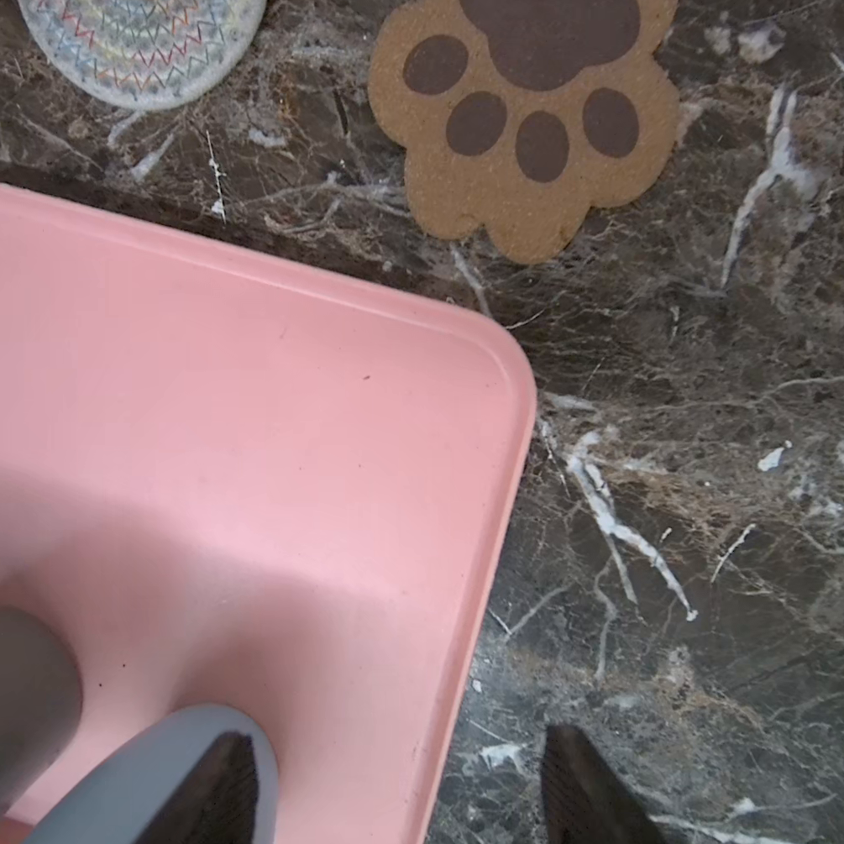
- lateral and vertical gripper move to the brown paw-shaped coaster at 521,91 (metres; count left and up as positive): [-0.044, 0.102]
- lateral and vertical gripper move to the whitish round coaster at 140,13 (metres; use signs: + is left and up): [0.103, 0.128]
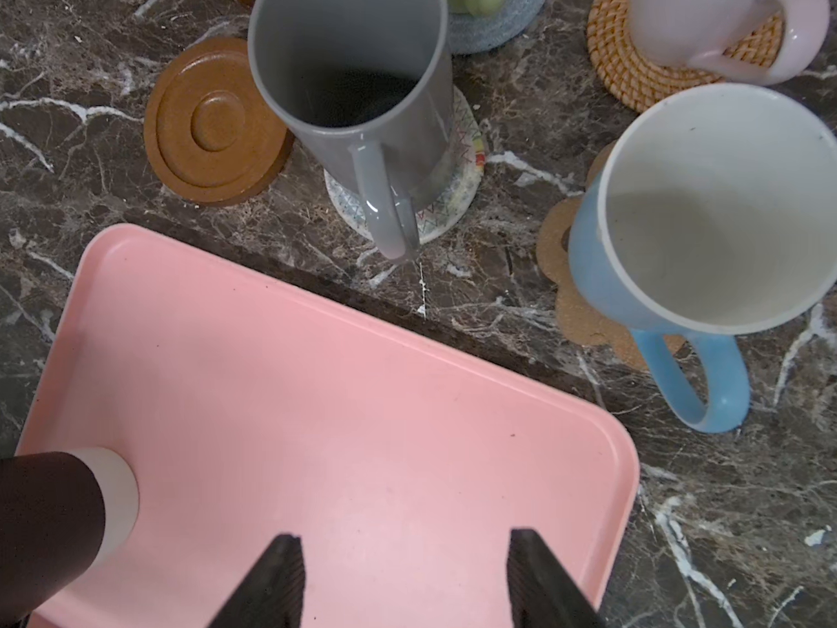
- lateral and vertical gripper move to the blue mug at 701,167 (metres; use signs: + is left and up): [-0.129, 0.054]
